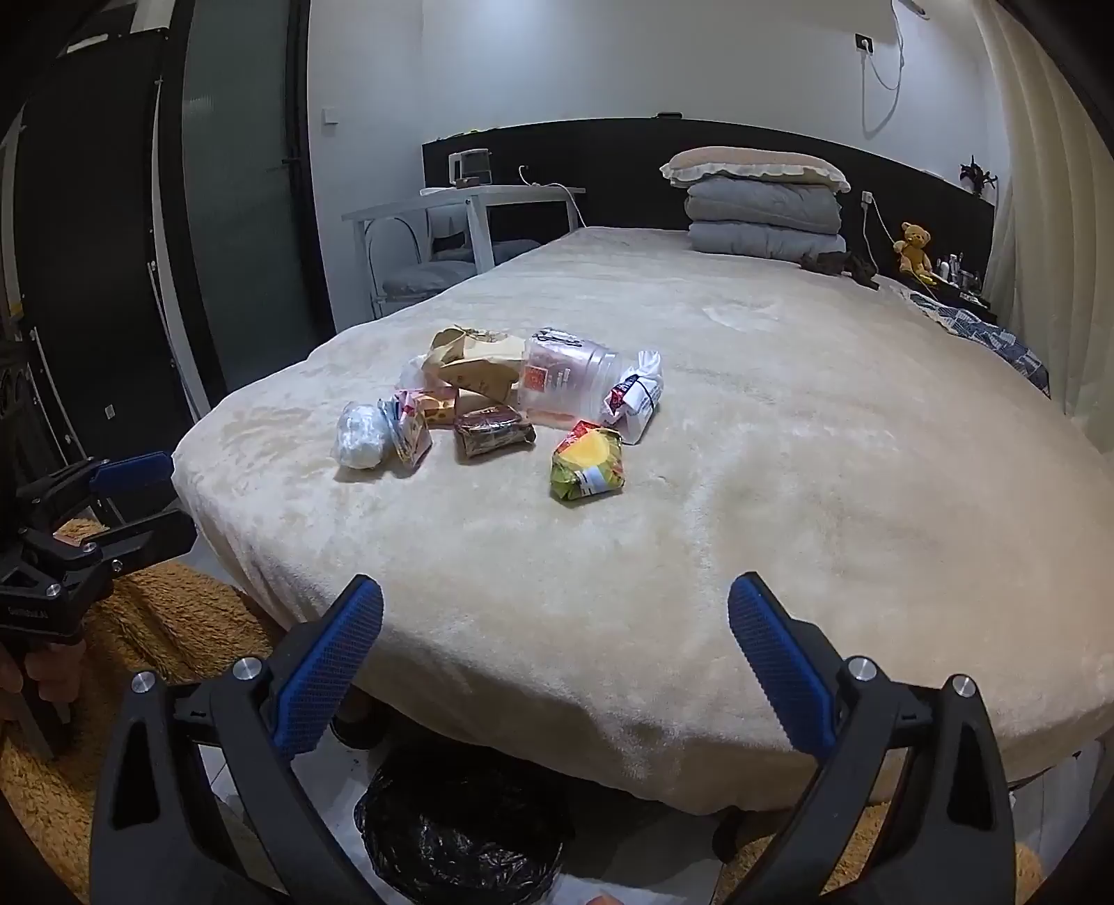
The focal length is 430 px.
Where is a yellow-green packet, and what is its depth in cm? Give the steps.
Position in the image: (587, 465)
Edge pixels: (551, 464), (621, 457)
Apparent size = sqrt((621 - 551)^2 + (464 - 457)^2) = 70 px
Real size: about 4.9 cm
Distance from the camera = focal length * real size / apparent size = 430 * 4.9 / 70 = 30.1 cm
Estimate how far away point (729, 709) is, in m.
0.17
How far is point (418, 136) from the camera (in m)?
1.75
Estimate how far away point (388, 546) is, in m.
0.26
